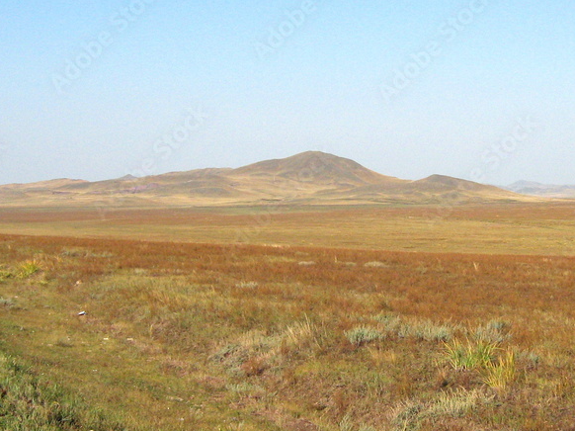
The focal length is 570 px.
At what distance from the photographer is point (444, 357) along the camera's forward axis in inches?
462

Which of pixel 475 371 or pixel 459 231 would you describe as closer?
pixel 475 371

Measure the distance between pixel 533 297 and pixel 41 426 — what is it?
1647cm

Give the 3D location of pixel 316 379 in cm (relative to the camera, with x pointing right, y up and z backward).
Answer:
(63, -346, -1187)

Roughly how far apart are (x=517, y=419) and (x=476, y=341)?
3.66 m

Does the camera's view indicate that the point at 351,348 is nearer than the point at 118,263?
Yes

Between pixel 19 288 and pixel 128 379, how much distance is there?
561 inches

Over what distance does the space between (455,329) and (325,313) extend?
13.6ft

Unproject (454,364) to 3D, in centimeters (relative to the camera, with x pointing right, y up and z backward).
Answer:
(343, -306, -1119)

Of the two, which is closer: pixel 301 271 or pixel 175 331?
pixel 175 331

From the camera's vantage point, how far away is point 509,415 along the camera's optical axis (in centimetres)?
897

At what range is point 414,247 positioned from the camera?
4705 cm

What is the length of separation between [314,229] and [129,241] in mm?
32936

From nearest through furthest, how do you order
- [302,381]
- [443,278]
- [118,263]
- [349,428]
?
[349,428] → [302,381] → [443,278] → [118,263]

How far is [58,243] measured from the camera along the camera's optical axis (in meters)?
42.7

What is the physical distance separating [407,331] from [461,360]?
2727 mm

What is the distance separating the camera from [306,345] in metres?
13.5

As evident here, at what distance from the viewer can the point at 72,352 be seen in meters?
14.6

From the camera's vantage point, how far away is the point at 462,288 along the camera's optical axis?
69.8 feet

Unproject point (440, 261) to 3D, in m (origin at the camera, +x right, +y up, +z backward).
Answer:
(8.71, -2.64, -31.48)

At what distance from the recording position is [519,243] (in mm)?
49033

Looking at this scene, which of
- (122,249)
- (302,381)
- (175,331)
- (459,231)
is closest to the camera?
(302,381)

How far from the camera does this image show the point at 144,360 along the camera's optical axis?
14.6 m
